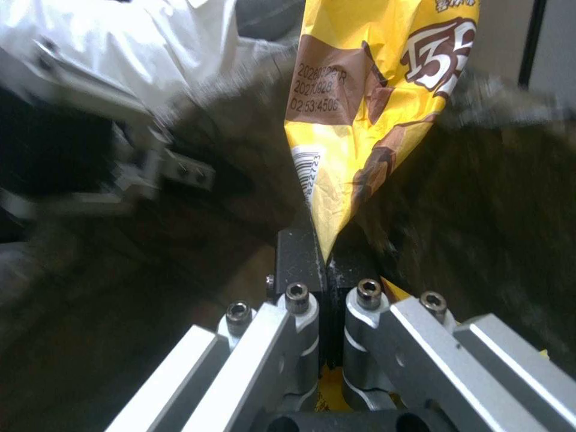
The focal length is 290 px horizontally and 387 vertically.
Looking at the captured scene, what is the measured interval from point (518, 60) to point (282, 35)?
52.5 centimetres

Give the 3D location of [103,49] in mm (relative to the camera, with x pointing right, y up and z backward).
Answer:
(-327, 221, -511)

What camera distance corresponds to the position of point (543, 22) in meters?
0.548

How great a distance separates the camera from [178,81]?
1.775 feet

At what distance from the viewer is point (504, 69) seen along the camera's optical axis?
614 millimetres

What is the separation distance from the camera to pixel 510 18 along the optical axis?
23.58 inches

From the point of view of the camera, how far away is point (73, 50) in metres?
0.497

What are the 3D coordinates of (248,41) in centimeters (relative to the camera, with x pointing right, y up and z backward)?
(-8.9, 29.5, -65.3)

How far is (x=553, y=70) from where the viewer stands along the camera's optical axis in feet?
1.760

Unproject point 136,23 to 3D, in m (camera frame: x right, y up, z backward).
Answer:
(-0.281, 0.266, -0.534)

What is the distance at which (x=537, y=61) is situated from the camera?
0.561 metres

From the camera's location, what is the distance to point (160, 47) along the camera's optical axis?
20.98 inches

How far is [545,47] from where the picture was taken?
54.6 cm
